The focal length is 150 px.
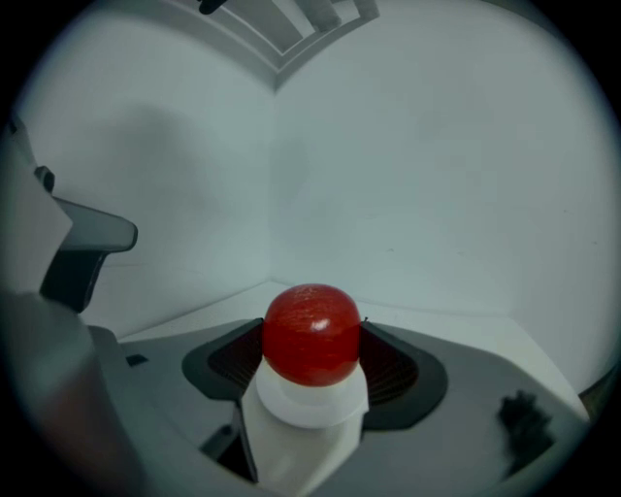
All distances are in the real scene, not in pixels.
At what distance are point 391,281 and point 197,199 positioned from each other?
532 mm

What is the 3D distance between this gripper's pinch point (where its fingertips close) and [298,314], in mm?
37

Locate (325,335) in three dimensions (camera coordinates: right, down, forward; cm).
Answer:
(0.7, 4.7, 7.0)

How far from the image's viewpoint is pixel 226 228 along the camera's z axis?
0.394 meters

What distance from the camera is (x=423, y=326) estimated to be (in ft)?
0.853

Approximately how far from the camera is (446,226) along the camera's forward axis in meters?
0.256

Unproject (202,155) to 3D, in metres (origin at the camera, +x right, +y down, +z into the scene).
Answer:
(-0.290, -0.243, 0.299)

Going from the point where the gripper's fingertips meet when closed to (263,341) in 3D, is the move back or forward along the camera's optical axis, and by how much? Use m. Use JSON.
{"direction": "back", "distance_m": 0.026}

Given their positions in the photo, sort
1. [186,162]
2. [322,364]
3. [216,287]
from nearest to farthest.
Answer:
[322,364] → [186,162] → [216,287]

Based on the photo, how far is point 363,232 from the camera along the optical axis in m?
0.358

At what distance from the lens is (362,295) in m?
0.377

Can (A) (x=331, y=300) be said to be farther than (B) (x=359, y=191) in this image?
No

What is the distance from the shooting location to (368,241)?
354 mm

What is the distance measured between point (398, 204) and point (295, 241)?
1.026ft

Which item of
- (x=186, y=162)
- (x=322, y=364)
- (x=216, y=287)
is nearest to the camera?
(x=322, y=364)

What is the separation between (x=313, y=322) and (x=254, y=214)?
47.8 cm

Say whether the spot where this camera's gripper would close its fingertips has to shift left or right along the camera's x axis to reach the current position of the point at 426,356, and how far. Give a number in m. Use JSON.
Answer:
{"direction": "right", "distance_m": 0.052}

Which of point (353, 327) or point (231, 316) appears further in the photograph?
point (231, 316)

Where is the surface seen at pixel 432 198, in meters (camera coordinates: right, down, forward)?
(0.272, -0.109, 0.266)

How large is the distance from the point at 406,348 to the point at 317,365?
0.155 ft

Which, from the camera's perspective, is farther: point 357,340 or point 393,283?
point 393,283

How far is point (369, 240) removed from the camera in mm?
352

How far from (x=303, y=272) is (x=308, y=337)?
40.0 centimetres

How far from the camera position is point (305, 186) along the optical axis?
0.430 metres

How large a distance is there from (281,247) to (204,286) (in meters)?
0.271

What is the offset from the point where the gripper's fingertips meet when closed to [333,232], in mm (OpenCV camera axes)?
(68, -94, 293)

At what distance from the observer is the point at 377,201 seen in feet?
1.085
